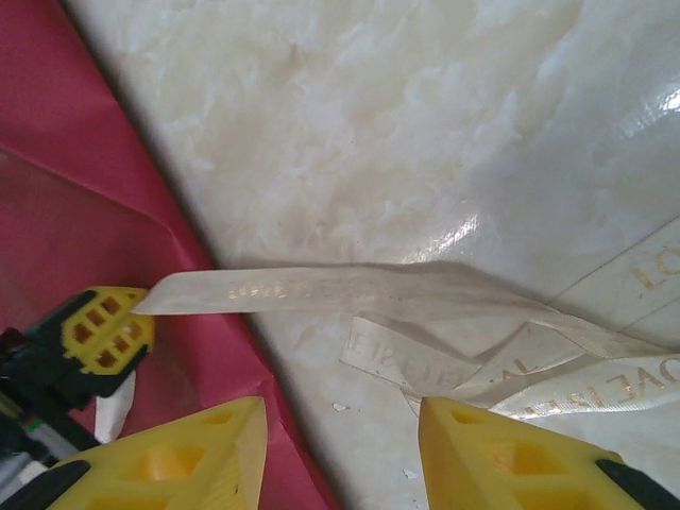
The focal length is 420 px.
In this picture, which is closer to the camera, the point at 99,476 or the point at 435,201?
the point at 99,476

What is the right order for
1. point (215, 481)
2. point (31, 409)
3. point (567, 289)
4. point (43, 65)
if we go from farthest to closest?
point (43, 65) > point (31, 409) > point (567, 289) > point (215, 481)

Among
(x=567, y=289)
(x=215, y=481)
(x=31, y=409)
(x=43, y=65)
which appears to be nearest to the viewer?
(x=215, y=481)

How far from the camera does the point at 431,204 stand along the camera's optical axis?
18.8cm

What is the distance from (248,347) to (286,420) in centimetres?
5.1

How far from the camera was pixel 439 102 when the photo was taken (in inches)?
6.87

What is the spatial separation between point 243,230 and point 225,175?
0.109 feet

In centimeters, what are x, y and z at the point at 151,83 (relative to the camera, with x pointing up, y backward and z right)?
(10.8, -25.5, -11.6)

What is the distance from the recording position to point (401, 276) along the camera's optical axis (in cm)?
20.6

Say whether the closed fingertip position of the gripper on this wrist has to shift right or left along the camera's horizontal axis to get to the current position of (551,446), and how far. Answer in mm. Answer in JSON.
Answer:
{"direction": "right", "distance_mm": 34}

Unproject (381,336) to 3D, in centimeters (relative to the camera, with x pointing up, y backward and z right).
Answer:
(-4.1, -22.1, 2.2)

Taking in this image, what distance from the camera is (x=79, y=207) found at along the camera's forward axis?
0.271 m

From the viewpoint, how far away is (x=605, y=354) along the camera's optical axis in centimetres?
16.9

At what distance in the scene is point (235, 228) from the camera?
0.253 metres

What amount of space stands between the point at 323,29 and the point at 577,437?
0.712 ft

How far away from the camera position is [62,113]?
0.243m

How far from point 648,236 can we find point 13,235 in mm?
369

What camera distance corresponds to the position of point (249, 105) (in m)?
0.223

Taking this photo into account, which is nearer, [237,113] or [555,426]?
[555,426]

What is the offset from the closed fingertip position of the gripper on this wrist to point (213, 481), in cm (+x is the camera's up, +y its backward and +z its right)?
(0.3, 3.4, -1.9)

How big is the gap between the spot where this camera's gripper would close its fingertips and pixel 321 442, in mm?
192

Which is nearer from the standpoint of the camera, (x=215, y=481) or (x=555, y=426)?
(x=215, y=481)

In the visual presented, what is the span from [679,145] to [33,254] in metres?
0.367

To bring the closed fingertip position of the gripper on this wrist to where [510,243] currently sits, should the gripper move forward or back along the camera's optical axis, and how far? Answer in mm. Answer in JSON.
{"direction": "forward", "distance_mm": 83}

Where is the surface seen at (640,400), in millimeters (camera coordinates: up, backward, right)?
(-57, -167, 121)

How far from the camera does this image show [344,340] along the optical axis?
0.234 m

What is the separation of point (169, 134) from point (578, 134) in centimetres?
22.3
